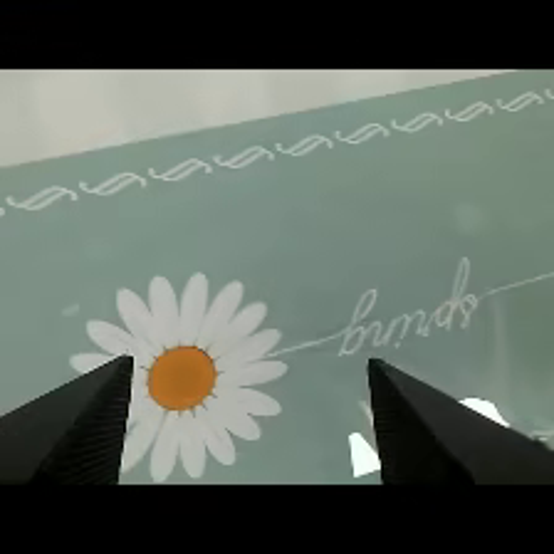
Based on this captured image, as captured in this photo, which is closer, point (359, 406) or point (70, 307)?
point (70, 307)

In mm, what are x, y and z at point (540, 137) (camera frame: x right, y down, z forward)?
(174, -92, 367)

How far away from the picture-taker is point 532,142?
366 millimetres

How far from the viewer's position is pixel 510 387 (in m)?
0.394

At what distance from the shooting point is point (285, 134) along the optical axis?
32.0 centimetres

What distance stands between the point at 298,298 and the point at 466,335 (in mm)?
118

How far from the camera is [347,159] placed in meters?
0.333

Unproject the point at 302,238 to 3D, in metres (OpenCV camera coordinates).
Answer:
(0.025, -0.027, 0.333)

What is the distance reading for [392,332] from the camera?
36.1cm

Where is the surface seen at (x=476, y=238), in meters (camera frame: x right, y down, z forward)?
(0.134, -0.030, 0.367)

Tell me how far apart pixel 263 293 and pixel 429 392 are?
9.17 inches

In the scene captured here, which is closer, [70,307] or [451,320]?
[70,307]

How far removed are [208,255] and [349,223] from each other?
0.276ft

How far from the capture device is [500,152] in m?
0.361

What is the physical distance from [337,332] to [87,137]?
17.4 centimetres

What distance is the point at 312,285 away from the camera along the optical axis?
13.38 inches

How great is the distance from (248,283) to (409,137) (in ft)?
0.411

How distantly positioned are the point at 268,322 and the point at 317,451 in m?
0.087

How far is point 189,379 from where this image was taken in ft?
1.069

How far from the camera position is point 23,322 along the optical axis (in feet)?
0.970
